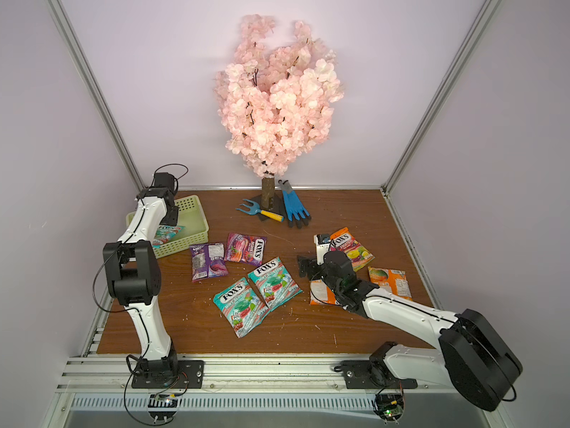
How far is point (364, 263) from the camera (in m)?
0.969
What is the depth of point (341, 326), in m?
0.836
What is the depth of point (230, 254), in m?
0.978
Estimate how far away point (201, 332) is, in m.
0.831
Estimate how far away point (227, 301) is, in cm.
86.7
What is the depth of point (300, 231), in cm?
107.9
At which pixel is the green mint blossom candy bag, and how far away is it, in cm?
(275, 285), 90.8 cm
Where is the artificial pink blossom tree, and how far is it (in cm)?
(278, 95), 66.2 cm
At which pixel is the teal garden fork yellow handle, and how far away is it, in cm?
(253, 211), 113.5 cm
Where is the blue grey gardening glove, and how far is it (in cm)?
(295, 212), 111.5 cm
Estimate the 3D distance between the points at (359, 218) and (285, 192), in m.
0.343
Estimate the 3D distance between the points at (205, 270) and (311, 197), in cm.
58.3
